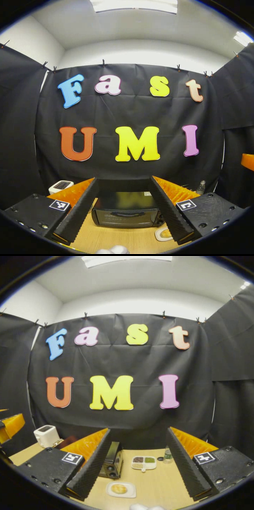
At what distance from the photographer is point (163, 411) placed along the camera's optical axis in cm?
83.9

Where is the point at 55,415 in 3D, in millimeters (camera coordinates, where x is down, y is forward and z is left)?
(325, 851, 666)

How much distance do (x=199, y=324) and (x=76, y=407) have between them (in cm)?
161.5

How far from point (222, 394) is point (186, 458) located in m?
0.964

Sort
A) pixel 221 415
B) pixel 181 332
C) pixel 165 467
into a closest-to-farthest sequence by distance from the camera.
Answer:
pixel 165 467 → pixel 221 415 → pixel 181 332

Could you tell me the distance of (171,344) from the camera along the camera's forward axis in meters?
0.934

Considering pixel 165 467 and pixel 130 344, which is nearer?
pixel 165 467

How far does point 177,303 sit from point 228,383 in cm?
135.1

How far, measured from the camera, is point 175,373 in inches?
34.60

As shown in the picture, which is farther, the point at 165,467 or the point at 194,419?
the point at 194,419

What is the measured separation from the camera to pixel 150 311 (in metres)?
1.049

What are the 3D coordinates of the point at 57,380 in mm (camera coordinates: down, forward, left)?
(-30, 894, 640)

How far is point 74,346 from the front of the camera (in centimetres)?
94.9

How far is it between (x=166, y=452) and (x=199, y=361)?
0.905 meters

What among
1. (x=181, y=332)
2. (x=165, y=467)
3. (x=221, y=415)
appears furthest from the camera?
(x=181, y=332)

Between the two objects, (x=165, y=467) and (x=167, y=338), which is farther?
(x=167, y=338)

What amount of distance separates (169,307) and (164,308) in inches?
3.12

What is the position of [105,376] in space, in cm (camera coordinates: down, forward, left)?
(-6.4, 91.8, 17.9)

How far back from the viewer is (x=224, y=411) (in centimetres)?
62.7

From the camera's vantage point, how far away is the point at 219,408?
0.699 meters

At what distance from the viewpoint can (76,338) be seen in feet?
3.130

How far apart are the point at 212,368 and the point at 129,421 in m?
0.926

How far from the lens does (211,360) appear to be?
834mm
